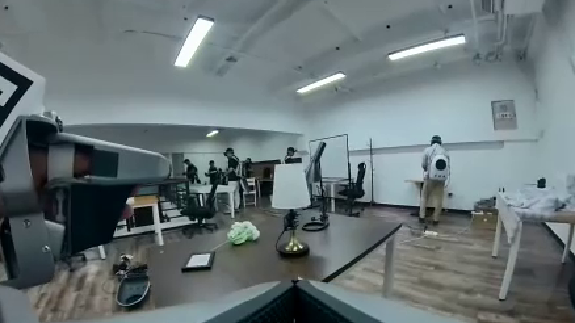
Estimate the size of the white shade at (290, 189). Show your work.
Real size ~ 16.1 cm
Edges: (290, 164), (290, 208)
Apparent size = 208 - 164 = 44 px
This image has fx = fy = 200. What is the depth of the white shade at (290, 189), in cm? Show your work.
Distance = focal length * real size / apparent size = 200 * 16.1 / 44 = 73.2 cm
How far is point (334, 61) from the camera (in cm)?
349.1
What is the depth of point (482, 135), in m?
2.754
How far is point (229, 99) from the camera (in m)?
4.111
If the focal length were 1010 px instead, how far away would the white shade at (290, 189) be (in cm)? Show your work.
Distance = focal length * real size / apparent size = 1010 * 16.1 / 44 = 369.6 cm
